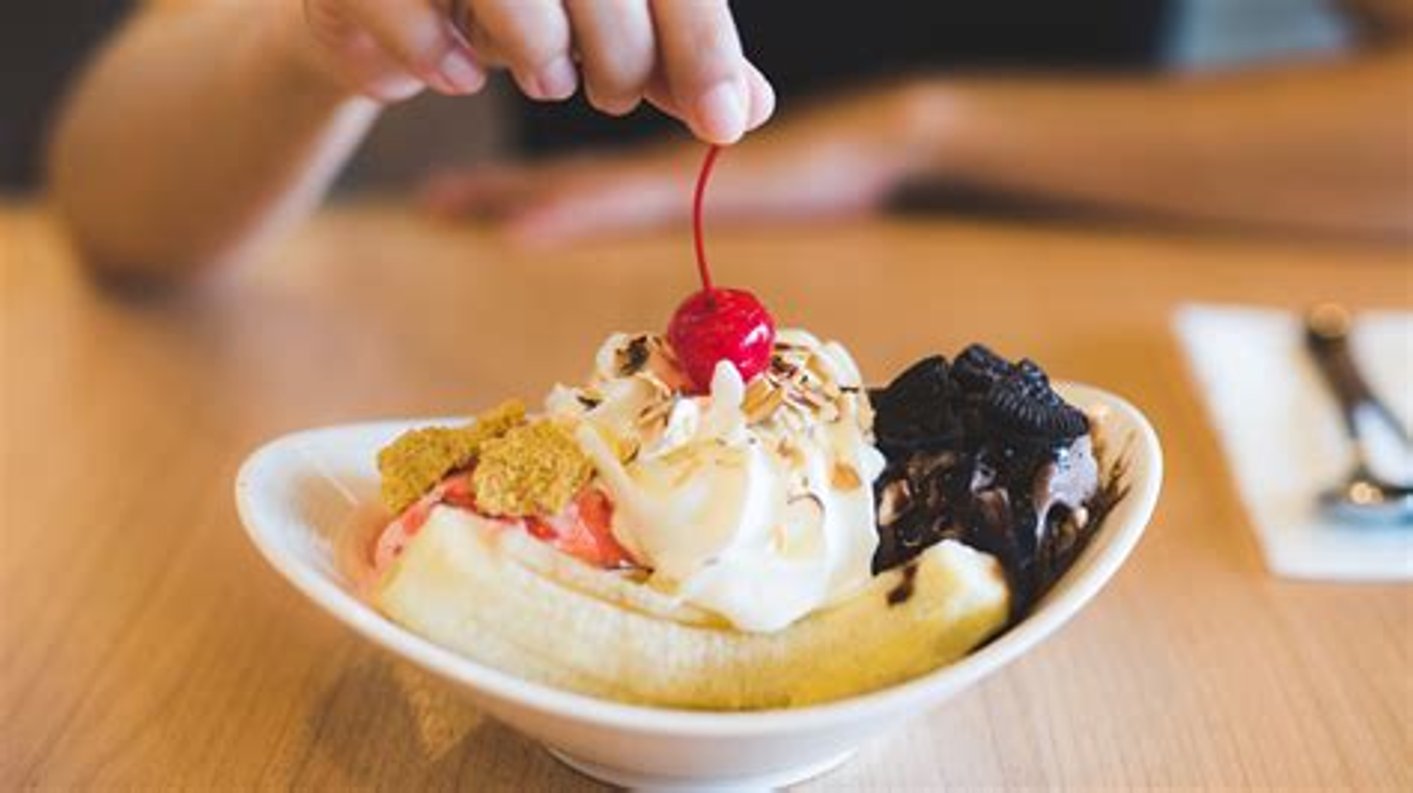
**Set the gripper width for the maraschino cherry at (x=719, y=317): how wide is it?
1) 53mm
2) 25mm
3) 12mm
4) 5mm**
2

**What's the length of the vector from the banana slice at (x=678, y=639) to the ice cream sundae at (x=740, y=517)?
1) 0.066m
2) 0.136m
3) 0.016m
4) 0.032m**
4

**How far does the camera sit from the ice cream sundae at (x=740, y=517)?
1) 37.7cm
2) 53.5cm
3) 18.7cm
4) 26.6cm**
2

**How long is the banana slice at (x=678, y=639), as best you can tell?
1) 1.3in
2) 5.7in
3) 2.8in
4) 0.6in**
2

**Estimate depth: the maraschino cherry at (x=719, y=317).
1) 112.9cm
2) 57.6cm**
2

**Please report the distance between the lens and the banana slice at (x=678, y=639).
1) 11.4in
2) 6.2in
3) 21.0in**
3

